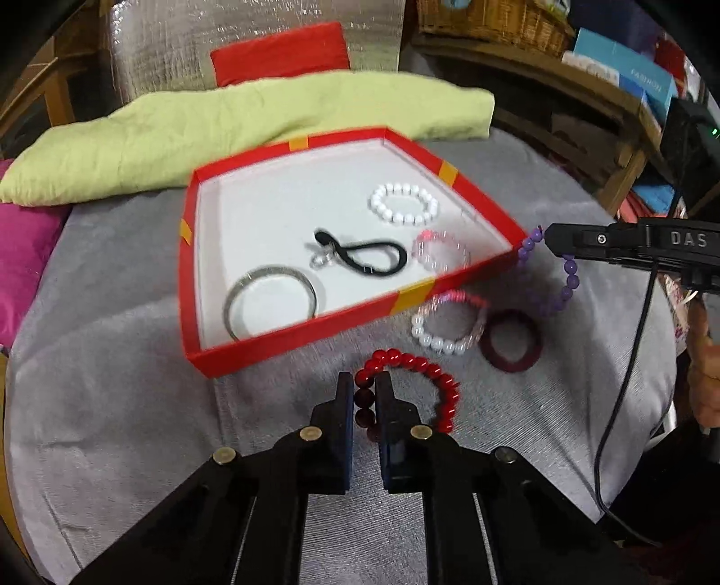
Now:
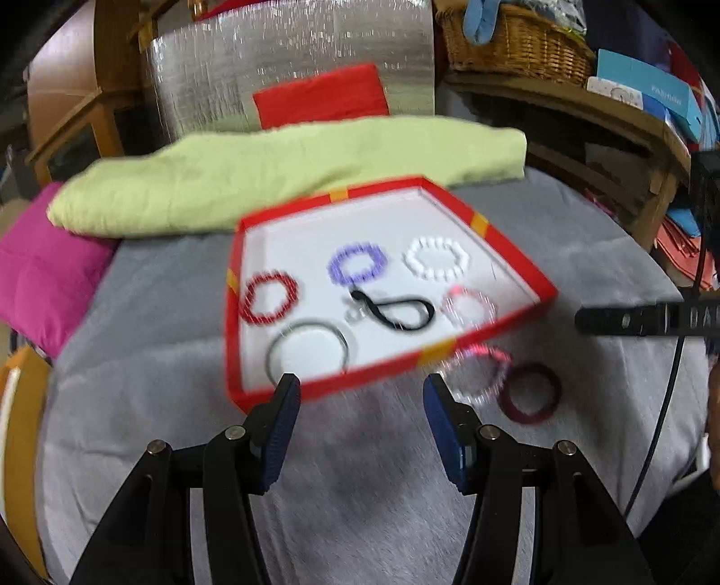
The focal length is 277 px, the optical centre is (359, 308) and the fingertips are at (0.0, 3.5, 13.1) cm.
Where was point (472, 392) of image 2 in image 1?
[452, 339]
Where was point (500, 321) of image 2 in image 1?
[474, 267]
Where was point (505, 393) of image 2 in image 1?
[486, 339]
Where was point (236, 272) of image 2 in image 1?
[190, 224]
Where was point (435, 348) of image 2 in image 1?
[410, 292]
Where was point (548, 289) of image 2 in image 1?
[519, 237]
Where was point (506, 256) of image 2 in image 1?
[476, 204]
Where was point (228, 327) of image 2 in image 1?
[182, 281]
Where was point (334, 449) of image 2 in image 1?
[306, 406]
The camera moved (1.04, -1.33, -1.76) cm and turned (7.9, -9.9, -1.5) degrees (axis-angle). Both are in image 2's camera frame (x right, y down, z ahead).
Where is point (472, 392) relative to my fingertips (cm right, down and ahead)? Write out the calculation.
Same point in image 1: (452, 339)
Lens distortion: too large to triangulate
Estimated depth ≈ 17.1 cm
Right of the camera ≈ 7.7 cm
Down from the camera ≈ 5.7 cm
Offset = (right, down, depth) - fingertips = (7.7, 5.7, 17.1) - (0.0, 3.5, 13.1) = (7.7, 2.2, 4.0) cm
Between the fingers? no
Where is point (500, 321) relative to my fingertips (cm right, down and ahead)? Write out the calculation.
Same point in image 1: (474, 267)
Lens distortion: too large to triangulate
Estimated depth ≈ 18.1 cm
Right of the camera ≈ 10.2 cm
Down from the camera ≈ 1.0 cm
Offset = (right, down, depth) - fingertips = (10.2, 1.0, 18.1) - (0.0, 3.5, 13.1) = (10.2, -2.5, 5.0) cm
Between the fingers? no
